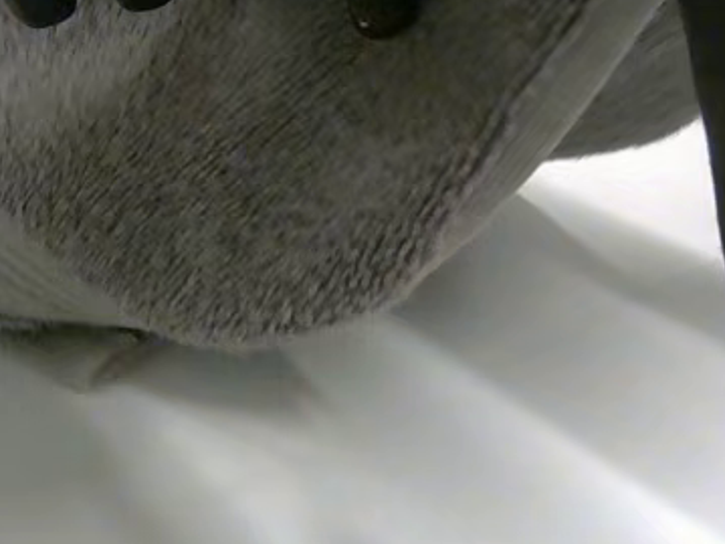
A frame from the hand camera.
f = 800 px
far object the spot at pixel (350, 352) vs the spot at pixel (158, 510): The spot at pixel (350, 352)
the spot at pixel (186, 451) range from camera: 9 in
the spot at pixel (631, 462) camera distance: 9 in
the spot at pixel (629, 419) distance from viewpoint: 9 in
distance from the spot at pixel (350, 352) to the spot at pixel (158, 510): 3 in
